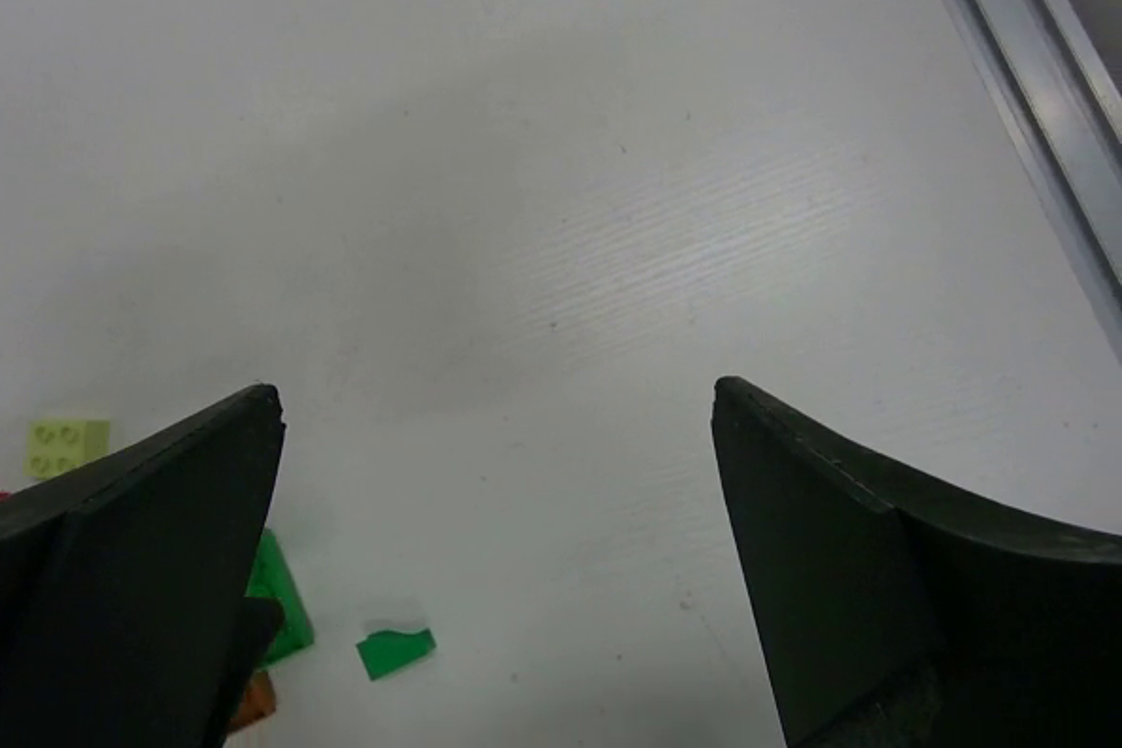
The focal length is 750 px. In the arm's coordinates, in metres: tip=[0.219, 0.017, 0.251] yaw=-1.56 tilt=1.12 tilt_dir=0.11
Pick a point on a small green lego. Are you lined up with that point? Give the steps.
Small green lego: pixel (61, 444)
Going straight down, the gripper lands at: (609, 445)
Offset right in the picture: about -0.293 m
Offset up in the picture: about 0.006 m
Picture right, in the arm's axes = (cos(yaw), sin(yaw)) = (cos(-1.56), sin(-1.56)) = (0.011, -1.000)
Picture up, in the arm's axes = (-sin(yaw), cos(yaw)) = (1.000, 0.011)
Move = offset right * picture right + offset up * picture up = -0.293 * (0.011, -1.000) + 0.006 * (1.000, 0.011) = (0.003, 0.293) m
Goal = tip + move = (0.219, 0.017) + (0.003, 0.293) = (0.222, 0.310) m
Distance to move = sqrt(0.003^2 + 0.293^2) = 0.293 m
Lined up (within 0.02 m)? 0.293 >= 0.02, so no
